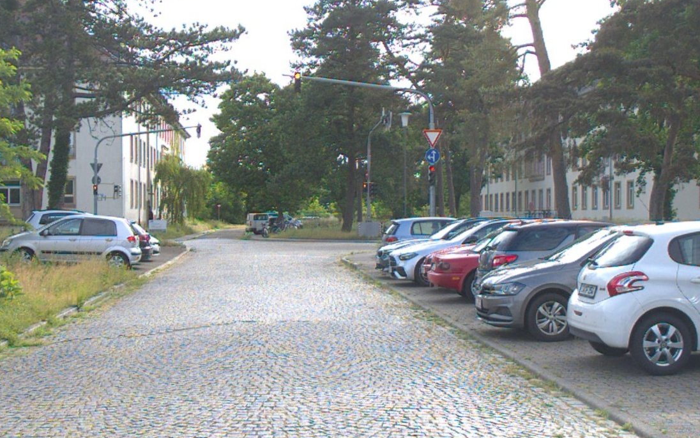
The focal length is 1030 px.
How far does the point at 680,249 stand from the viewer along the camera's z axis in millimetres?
10802

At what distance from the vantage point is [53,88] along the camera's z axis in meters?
43.0

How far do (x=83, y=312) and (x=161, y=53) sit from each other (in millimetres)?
34026

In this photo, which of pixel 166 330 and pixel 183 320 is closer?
pixel 166 330

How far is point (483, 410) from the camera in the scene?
835cm

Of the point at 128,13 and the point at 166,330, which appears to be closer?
the point at 166,330

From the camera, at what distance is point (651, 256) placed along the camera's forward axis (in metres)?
10.8

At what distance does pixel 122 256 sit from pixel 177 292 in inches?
282

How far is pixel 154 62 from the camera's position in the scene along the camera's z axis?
158 feet

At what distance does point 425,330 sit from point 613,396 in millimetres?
5138

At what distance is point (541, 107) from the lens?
2935 cm

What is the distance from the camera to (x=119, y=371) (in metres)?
10.3

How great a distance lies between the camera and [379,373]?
10219 mm

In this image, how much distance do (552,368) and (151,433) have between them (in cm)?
522

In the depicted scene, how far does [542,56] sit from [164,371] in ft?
130

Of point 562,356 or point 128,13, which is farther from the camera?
point 128,13

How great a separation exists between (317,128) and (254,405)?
2427 inches

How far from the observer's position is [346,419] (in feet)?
25.2

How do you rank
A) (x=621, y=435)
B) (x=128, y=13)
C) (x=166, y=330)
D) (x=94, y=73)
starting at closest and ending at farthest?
(x=621, y=435) → (x=166, y=330) → (x=94, y=73) → (x=128, y=13)

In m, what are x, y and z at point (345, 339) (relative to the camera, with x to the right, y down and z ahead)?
(-0.05, 1.45, 13.07)

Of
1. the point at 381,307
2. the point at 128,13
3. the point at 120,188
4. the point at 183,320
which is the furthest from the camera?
the point at 120,188

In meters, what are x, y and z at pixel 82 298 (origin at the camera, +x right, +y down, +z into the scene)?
(-4.59, 1.30, 17.49)

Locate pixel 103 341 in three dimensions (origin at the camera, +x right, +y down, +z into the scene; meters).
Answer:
(-3.06, 1.44, 12.67)
